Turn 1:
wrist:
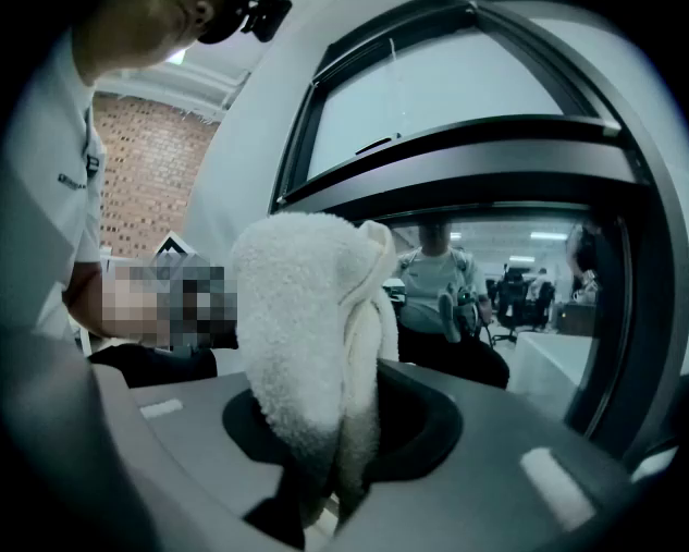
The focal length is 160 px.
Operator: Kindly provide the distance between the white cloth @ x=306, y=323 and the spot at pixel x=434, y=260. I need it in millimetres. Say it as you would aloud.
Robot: six hundred ninety-five millimetres
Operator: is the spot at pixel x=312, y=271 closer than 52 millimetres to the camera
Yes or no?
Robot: no
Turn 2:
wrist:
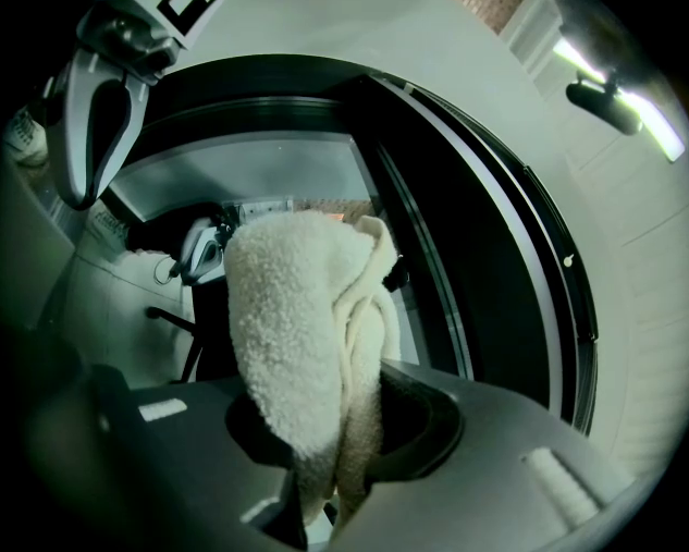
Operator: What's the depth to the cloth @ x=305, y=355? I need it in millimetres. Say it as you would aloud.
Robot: fifty-seven millimetres
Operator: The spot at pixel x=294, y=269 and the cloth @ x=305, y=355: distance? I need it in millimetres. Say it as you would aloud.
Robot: thirty-two millimetres
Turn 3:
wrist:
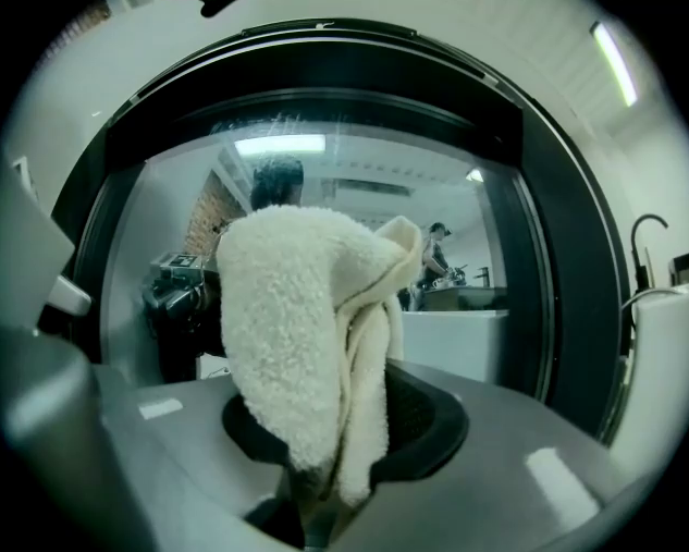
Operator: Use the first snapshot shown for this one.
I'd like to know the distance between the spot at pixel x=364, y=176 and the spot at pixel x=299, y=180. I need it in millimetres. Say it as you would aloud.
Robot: three hundred fifty-two millimetres
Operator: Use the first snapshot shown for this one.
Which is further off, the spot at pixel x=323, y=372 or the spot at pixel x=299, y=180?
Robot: the spot at pixel x=299, y=180
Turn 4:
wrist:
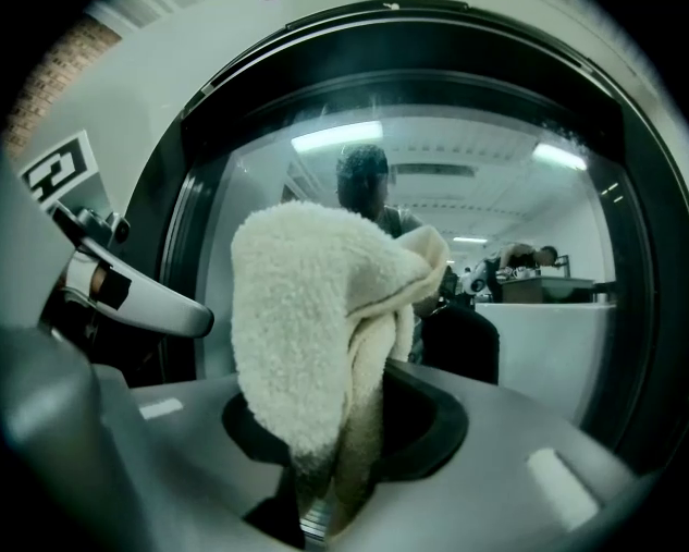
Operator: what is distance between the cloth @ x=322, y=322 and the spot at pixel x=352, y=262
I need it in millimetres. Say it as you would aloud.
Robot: twenty-seven millimetres
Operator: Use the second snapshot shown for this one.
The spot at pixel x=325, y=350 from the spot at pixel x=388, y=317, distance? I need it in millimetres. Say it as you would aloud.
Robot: forty-two millimetres
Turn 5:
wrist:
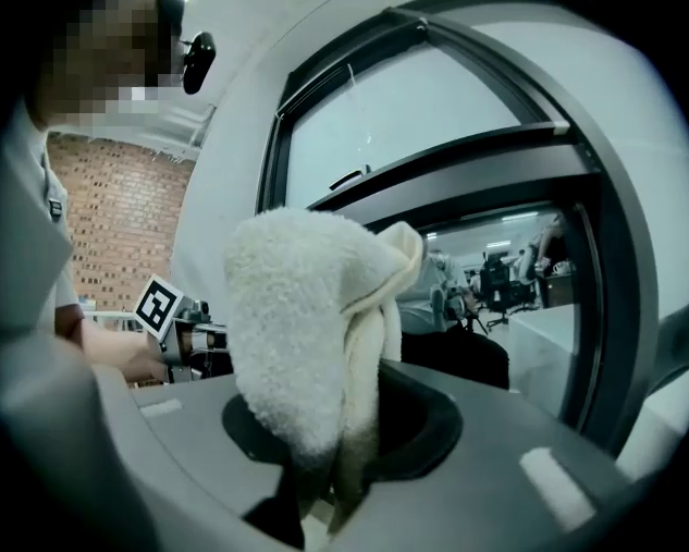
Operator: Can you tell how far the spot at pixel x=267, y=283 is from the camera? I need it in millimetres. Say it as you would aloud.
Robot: fifty-five millimetres
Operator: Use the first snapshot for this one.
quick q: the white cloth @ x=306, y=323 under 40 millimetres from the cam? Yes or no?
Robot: no
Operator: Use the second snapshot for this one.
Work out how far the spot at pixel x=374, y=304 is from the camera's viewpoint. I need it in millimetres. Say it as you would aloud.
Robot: eighty-seven millimetres
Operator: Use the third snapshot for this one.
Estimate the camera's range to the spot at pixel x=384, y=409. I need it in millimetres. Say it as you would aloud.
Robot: seventy-seven millimetres
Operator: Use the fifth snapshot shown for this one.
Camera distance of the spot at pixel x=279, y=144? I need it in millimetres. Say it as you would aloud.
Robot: five hundred eighty-one millimetres
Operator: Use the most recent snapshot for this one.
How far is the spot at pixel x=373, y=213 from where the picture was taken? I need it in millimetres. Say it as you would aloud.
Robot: two hundred eighty-four millimetres
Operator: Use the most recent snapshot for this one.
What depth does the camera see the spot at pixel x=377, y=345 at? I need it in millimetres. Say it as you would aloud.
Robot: seventy-five millimetres
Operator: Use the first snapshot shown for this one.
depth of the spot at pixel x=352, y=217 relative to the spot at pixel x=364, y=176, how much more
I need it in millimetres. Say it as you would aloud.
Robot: ninety-five millimetres
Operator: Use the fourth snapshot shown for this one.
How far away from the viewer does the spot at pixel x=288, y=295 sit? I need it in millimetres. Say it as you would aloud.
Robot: fifty-nine millimetres
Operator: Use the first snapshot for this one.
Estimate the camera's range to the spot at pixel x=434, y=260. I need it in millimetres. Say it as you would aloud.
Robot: six hundred thirty-six millimetres
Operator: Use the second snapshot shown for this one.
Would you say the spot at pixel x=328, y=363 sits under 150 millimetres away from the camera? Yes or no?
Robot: yes
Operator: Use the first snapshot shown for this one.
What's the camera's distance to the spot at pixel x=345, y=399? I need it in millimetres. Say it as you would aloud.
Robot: seventy-six millimetres
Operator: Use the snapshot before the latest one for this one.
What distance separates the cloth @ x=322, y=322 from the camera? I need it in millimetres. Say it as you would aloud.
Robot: sixty-three millimetres
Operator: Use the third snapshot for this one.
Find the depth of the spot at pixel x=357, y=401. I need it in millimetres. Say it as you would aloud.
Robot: seventy-three millimetres
